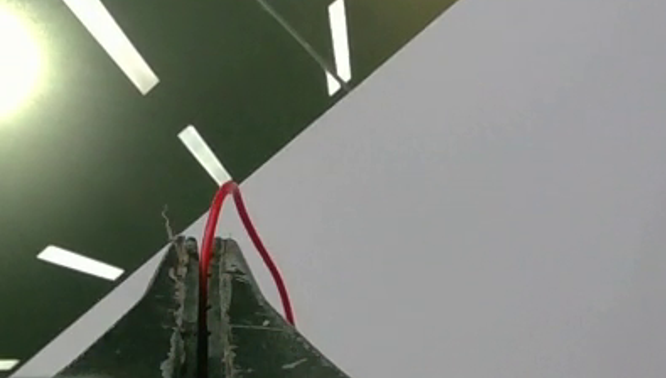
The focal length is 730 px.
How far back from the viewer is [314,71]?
3.231ft

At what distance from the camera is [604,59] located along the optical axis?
815 millimetres

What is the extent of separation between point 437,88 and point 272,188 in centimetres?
20.9

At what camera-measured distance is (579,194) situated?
791mm

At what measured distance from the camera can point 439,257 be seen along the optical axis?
0.786 meters

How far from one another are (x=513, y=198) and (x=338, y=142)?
0.189 m

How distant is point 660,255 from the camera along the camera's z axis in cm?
77.6

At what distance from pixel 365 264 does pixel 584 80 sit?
0.300 m

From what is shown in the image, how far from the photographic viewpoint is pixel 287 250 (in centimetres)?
79.4

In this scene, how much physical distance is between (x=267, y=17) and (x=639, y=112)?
1.550 feet

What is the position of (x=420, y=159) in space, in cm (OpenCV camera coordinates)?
(8.9, -3.2, 80.6)

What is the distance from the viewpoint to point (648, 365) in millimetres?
759

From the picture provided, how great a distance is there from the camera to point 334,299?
782mm

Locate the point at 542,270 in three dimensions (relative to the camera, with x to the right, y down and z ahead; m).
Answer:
(0.205, 0.081, 0.779)

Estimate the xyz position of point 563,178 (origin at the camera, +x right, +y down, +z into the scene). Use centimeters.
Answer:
(23.1, -1.2, 79.5)

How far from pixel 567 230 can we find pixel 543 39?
20.5 cm

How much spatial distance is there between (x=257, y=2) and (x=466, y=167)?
394 mm

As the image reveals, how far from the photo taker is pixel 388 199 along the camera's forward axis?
79.9 centimetres
